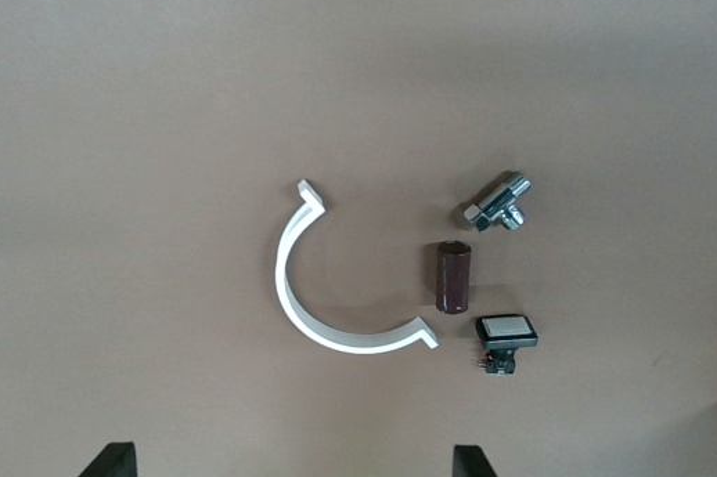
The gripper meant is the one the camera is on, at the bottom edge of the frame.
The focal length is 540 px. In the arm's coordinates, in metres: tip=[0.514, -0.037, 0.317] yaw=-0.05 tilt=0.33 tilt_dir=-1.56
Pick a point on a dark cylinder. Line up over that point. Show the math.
Dark cylinder: at (454, 253)
Where the gripper would land: (305, 197)
Offset right in the picture ≈ 0.126 m
Offset up in the picture ≈ -0.052 m
Picture right, in the arm's axes = (cos(yaw), sin(yaw)) = (cos(-0.05), sin(-0.05)) = (0.999, -0.050)
Picture up, in the arm's axes = (-sin(yaw), cos(yaw)) = (0.050, 0.999)
Move = offset right × picture right + offset up × picture up = 0.126 × (0.999, -0.050) + (-0.052) × (0.050, 0.999) = (0.123, -0.058) m
New position = tip + move = (0.514, -0.037) + (0.123, -0.058) = (0.637, -0.095) m
Distance to move = √(0.123² + (-0.058)²) = 0.136 m
Lined up to begin with (within 0.02 m)? 0.136 ≥ 0.02, so no
